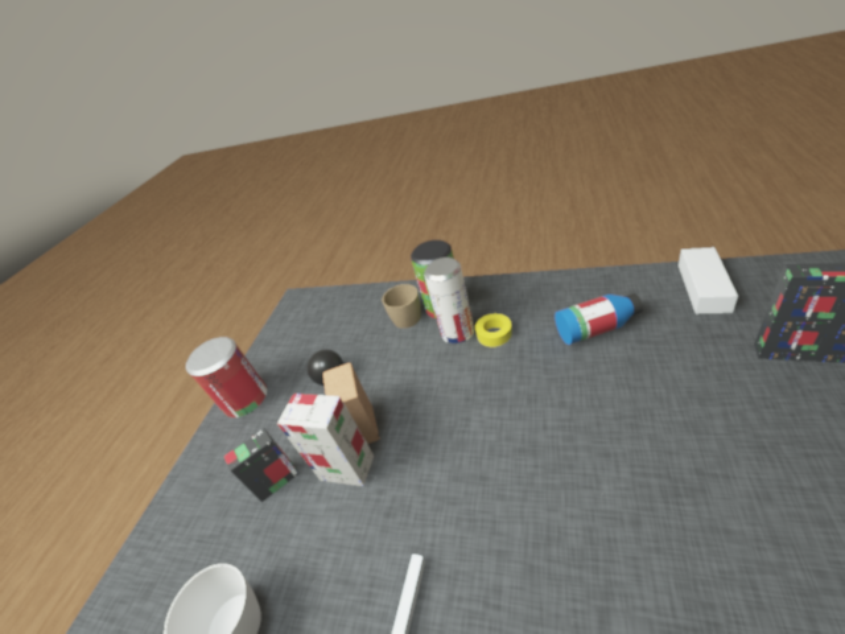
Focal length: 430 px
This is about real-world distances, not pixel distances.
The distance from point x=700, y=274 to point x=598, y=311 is 172 millimeters.
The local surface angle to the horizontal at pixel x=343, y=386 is 0 deg.
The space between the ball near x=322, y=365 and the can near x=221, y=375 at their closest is 80 millimeters.
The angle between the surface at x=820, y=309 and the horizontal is 90 deg.
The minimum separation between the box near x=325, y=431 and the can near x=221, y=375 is 168 millimeters.
